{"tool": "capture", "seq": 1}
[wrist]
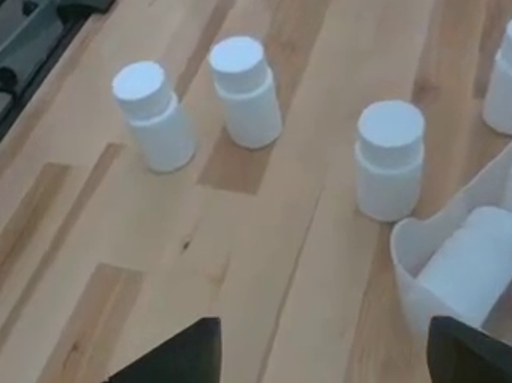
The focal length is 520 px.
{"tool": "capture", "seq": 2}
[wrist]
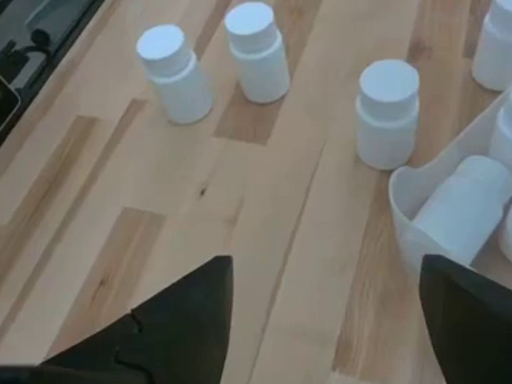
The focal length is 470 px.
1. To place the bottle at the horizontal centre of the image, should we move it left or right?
right
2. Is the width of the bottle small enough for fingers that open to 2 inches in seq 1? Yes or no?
yes
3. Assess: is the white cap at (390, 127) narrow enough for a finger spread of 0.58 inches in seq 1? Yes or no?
no
